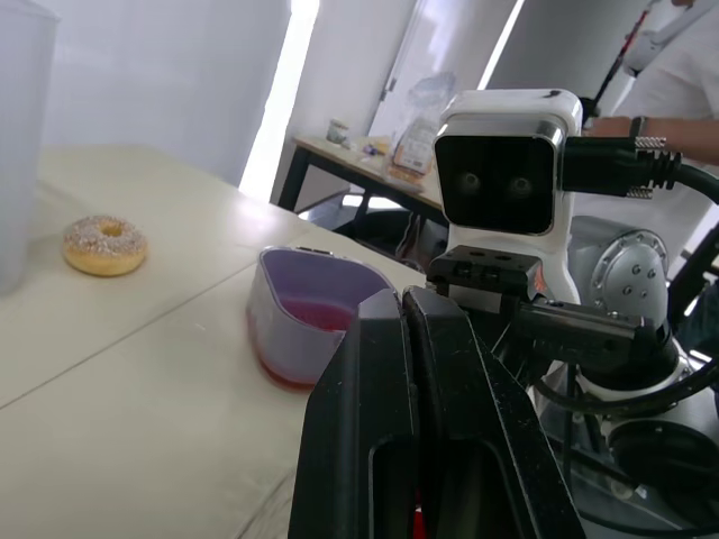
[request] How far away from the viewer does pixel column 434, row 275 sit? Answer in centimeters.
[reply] Maybe 16.3 cm.
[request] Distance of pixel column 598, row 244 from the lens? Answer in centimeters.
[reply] Roughly 23.7 cm.
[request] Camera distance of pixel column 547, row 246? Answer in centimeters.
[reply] It's 16.6 cm away.
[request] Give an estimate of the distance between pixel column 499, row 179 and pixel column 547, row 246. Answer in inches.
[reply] They're about 1.4 in apart.
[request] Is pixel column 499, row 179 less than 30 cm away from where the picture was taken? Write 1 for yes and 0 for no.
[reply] 1
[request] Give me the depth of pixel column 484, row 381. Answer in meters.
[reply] Roughly 0.063 m.
